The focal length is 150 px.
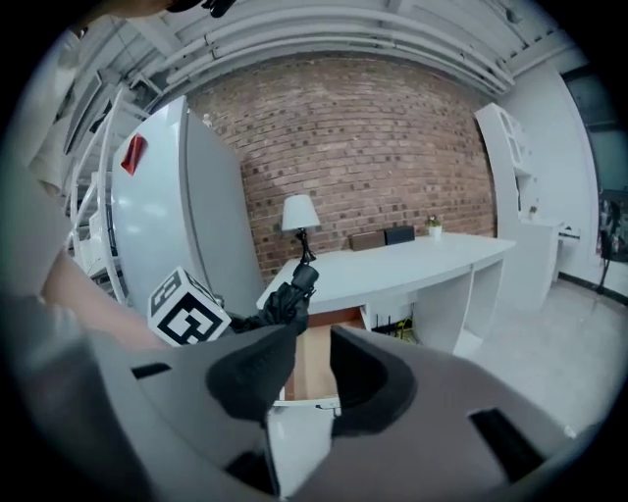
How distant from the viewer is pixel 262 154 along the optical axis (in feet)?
2.81

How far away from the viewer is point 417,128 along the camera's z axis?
831mm

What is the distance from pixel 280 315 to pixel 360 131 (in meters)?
1.17

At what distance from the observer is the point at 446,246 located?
0.61 meters

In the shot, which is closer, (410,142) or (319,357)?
(319,357)

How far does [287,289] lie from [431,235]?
106.0 cm

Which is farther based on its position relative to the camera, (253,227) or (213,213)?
(253,227)

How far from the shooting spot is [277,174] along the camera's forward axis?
2.902 feet

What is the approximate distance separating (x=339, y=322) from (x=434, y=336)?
29.10 inches

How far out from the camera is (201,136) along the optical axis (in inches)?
16.53

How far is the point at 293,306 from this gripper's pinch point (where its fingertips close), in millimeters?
127

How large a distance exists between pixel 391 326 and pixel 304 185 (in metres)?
1.20

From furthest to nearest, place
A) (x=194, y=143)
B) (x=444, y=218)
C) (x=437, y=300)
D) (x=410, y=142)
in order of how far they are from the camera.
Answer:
(x=444, y=218) > (x=410, y=142) > (x=437, y=300) > (x=194, y=143)

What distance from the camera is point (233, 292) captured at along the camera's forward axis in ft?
1.87

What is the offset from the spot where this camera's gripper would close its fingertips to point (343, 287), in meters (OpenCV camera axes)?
(0.091, 0.066, 0.339)

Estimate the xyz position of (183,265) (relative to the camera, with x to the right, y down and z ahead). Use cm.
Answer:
(-41.1, 4.9, 36.2)

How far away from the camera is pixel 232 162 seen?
0.70 meters

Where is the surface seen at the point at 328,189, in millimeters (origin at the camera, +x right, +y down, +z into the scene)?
(74, -385, 911)

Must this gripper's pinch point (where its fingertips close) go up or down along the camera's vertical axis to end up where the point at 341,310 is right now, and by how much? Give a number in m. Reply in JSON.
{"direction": "down", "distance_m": 0.181}

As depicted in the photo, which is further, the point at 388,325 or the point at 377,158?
the point at 388,325

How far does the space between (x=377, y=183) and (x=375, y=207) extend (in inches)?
6.41

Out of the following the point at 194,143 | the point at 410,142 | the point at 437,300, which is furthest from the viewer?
the point at 410,142

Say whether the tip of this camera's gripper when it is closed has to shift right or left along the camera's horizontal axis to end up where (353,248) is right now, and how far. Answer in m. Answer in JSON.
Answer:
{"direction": "right", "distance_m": 0.227}

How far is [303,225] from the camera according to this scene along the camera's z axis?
722mm

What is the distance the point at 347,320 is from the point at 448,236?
88.0 centimetres

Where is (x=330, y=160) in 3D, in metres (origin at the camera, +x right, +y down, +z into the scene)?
(0.088, -0.582, 0.877)

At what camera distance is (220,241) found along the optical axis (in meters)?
0.54
